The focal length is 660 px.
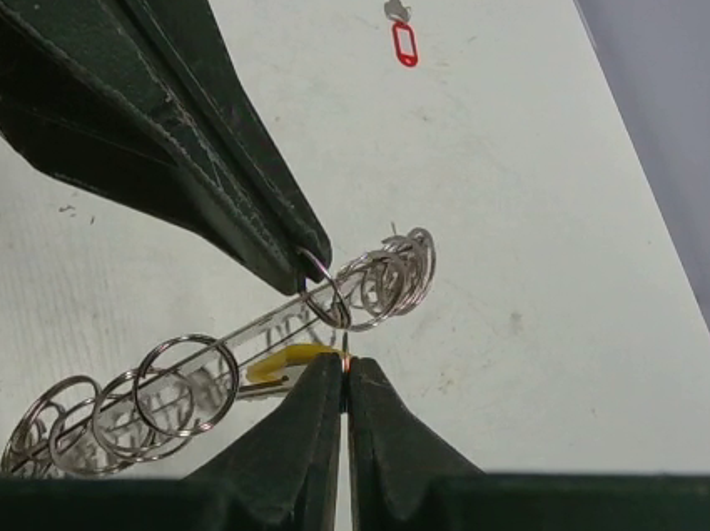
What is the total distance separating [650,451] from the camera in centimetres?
56.4

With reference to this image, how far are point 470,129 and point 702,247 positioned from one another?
293mm

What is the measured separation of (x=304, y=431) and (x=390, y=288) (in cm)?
7.1

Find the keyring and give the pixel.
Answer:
(161, 396)

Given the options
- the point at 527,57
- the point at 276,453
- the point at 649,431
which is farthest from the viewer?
the point at 527,57

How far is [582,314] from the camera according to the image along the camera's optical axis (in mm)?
587

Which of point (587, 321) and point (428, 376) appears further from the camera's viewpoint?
point (587, 321)

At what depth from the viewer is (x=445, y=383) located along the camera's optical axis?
489 millimetres

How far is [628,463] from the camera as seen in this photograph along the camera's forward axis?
0.547m

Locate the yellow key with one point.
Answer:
[281,369]

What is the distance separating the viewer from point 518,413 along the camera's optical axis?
1.676 feet

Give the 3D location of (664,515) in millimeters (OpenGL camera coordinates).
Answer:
(15, -12, -32)

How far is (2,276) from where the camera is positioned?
0.371 metres

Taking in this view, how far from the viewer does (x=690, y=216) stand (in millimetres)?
698

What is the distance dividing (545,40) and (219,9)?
14.79 inches

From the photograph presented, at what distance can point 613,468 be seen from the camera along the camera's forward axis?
0.536m

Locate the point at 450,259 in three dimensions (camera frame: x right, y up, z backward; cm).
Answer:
(7.8, 0.4, -53.7)

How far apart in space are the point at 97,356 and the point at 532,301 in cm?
35.4

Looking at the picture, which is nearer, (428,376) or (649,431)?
(428,376)
